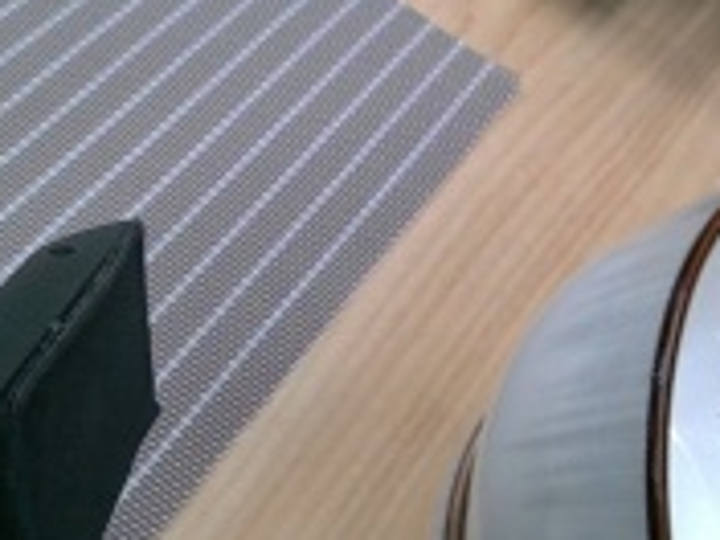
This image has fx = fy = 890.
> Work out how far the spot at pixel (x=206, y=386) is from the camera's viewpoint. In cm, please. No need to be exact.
~24 centimetres.
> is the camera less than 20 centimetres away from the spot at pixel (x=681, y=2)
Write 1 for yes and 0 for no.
0
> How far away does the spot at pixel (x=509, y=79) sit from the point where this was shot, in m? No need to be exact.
~0.30 metres.
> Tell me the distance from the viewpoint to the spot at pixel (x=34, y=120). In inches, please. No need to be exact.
~10 inches.
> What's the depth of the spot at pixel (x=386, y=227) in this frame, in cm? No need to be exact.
~27 centimetres.
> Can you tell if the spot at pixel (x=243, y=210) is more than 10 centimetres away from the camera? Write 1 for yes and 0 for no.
1
